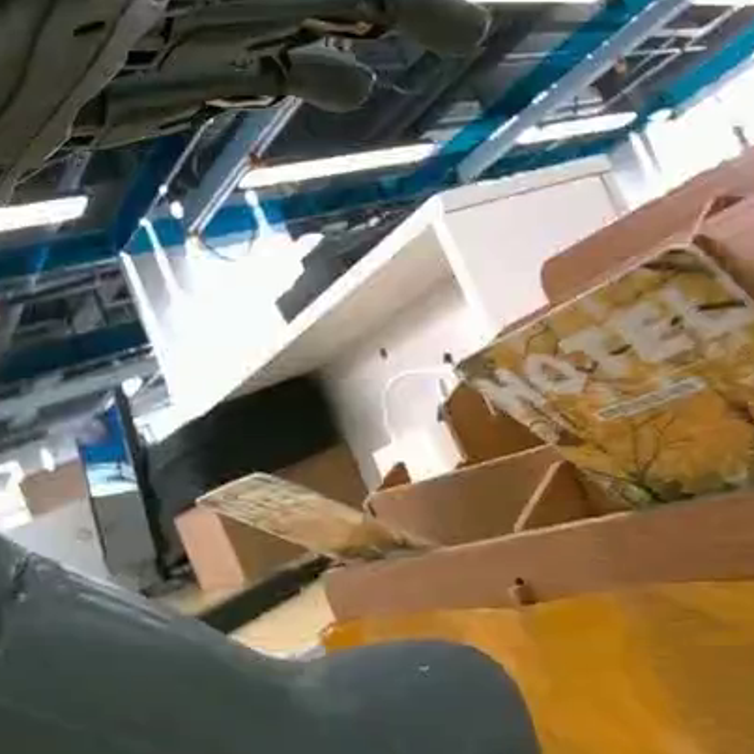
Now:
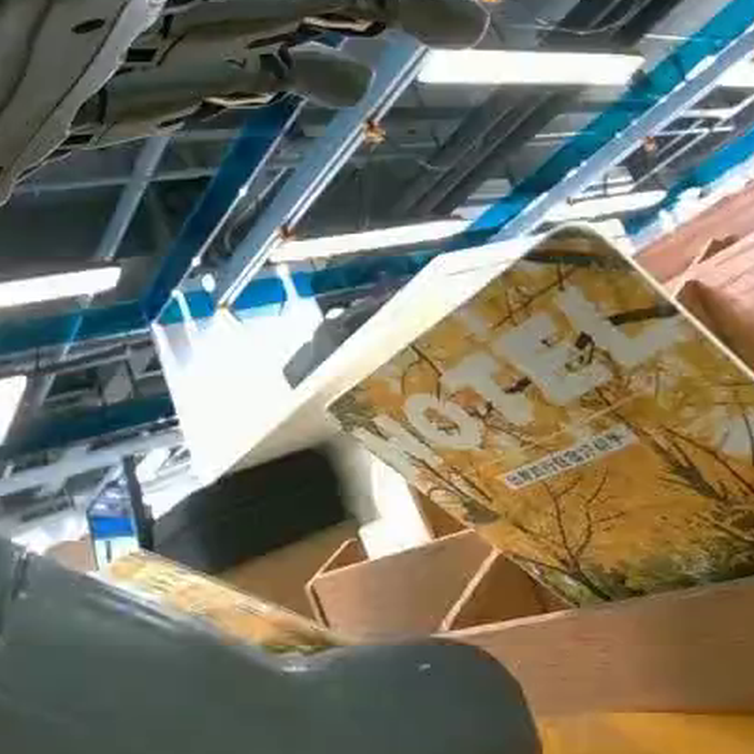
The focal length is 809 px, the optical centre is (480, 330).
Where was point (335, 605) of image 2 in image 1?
[396, 517]
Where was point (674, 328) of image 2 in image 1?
[745, 313]
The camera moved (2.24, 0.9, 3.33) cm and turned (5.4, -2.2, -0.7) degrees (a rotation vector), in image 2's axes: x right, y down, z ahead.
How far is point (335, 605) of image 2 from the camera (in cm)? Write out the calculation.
Same point in image 1: (396, 517)
Lens distortion: small
Without the rotation = (396, 517) rotated by (-5.4, 2.2, 0.7) degrees = (423, 598)
Disparity in x = 423 − 335 = 88 px
Pixels from centre = 423 − 480 = -57 px
Depth = (focal length × move right − pixels from centre × move ahead) ÷ disparity = (809 × 2.24 − (-57) × 3.33) ÷ 88 = (1812.16 − (-189.81)) ÷ 88 = 2001.97 ÷ 88 = 22.7 cm
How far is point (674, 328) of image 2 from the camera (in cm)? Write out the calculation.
Same point in image 1: (745, 313)
Lens distortion: small
Without the rotation = (745, 313) rotated by (-5.4, 2.2, 0.7) degrees = (780, 393)
Disparity in x = 780 − 674 = 106 px
Pixels from centre = 780 − 480 = 300 px
Depth = (focal length × move right − pixels from centre × move ahead) ÷ disparity = (809 × 2.24 − 300 × 3.33) ÷ 106 = (1812.16 − 999) ÷ 106 = 813.16 ÷ 106 = 7.7 cm
